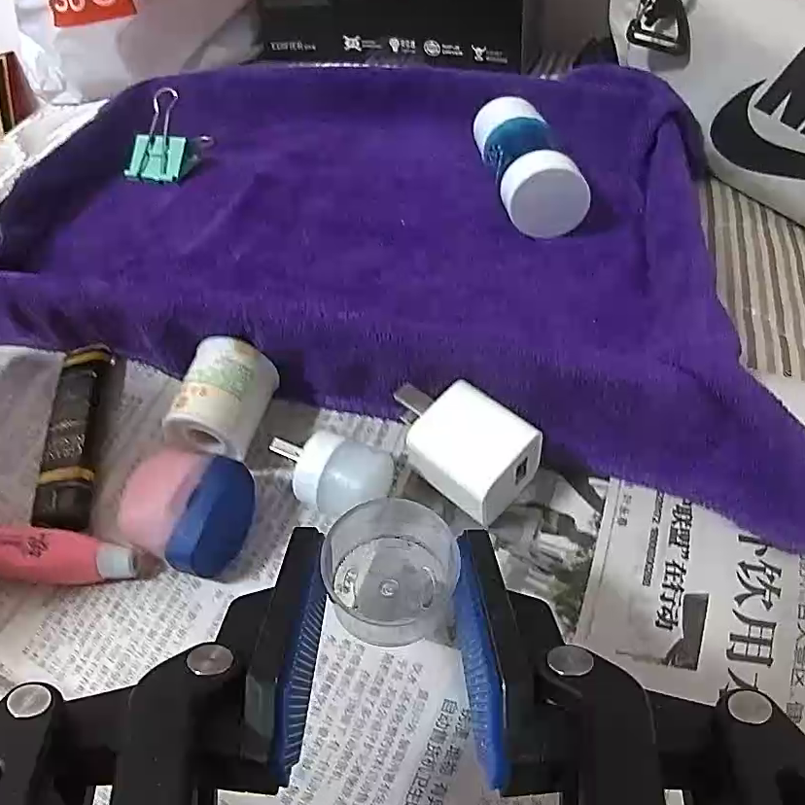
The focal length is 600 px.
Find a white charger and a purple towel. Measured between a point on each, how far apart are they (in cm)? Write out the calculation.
White charger: at (467, 445), depth ≈ 15.7 cm
Purple towel: at (342, 230), depth ≈ 25.6 cm
Difference across the image ≈ 9.5 cm
Depth difference = 25.6 − 15.7 = 9.9 cm
Distance = √(difference across the image² + depth difference²) = √(9.5² + 9.9²) = 13.7 cm
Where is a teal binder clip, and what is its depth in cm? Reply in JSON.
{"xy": [159, 160], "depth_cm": 30.1}
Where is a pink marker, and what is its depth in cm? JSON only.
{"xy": [35, 555], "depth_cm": 15.6}
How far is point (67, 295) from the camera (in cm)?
20.1
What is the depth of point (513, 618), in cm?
8.7
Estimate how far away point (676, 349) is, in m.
0.16
